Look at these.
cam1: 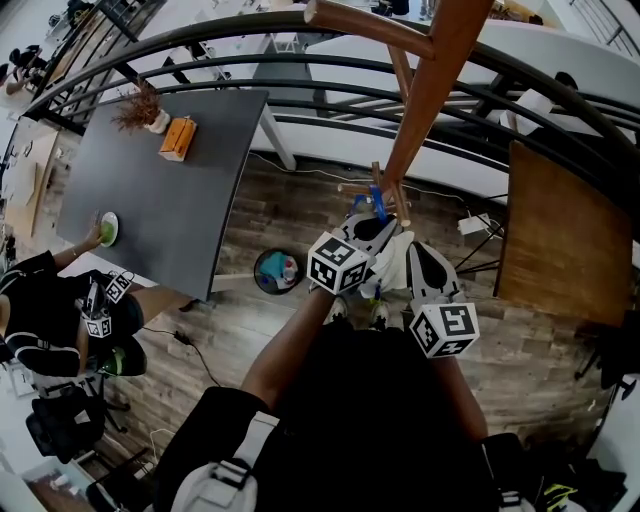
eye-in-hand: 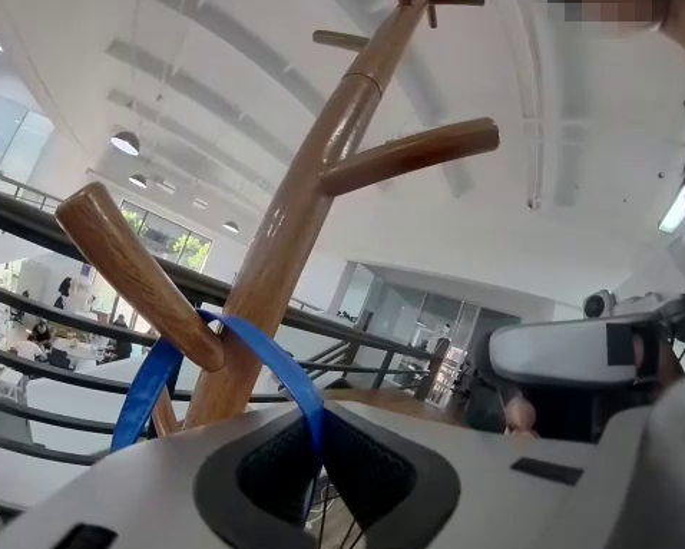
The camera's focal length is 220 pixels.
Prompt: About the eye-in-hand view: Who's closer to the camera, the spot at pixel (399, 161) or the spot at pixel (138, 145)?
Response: spot at pixel (399, 161)

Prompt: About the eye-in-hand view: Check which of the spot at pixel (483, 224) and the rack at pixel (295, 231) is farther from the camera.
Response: spot at pixel (483, 224)

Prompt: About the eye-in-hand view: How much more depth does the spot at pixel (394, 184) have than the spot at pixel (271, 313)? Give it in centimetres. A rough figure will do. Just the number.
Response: 384

